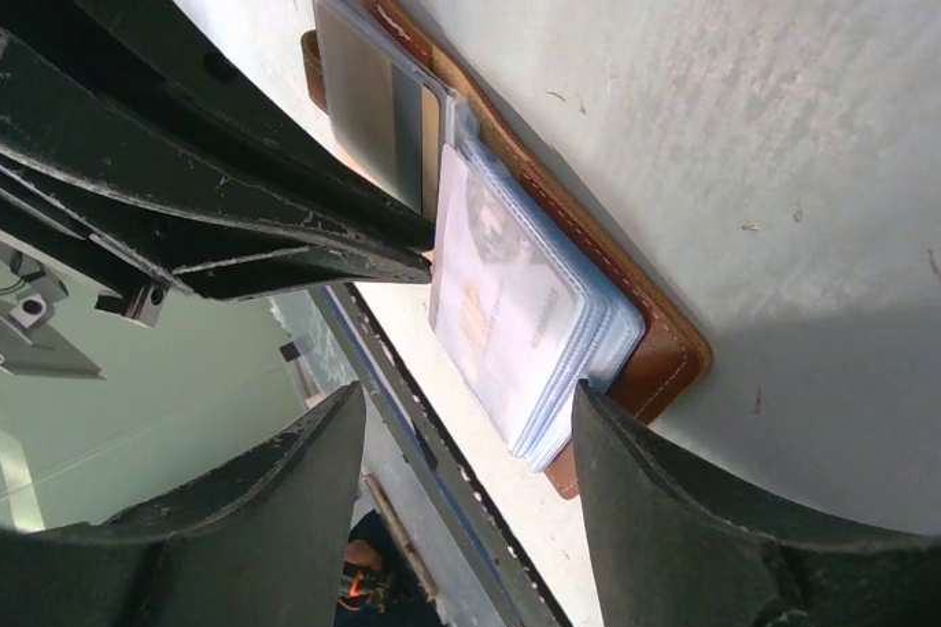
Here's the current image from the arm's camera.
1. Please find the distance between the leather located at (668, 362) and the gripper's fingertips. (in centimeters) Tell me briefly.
Right now, the leather located at (668, 362) is 5.2 cm from the gripper tips.
